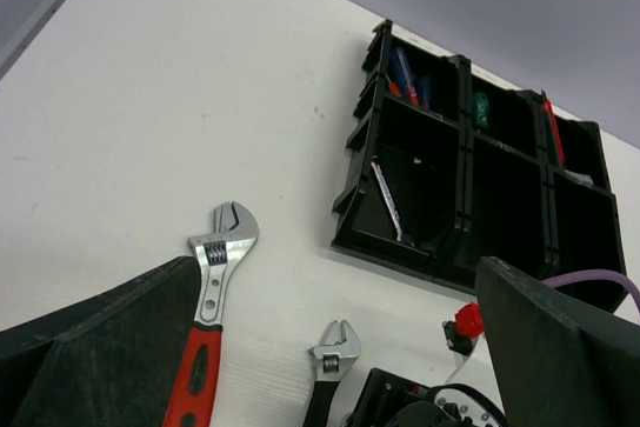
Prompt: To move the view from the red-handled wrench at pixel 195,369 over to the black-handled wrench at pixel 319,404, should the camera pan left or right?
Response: Right

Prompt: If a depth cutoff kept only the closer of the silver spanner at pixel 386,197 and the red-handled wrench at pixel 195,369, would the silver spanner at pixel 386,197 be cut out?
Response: Yes

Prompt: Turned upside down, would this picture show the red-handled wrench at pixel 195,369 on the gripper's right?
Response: Yes

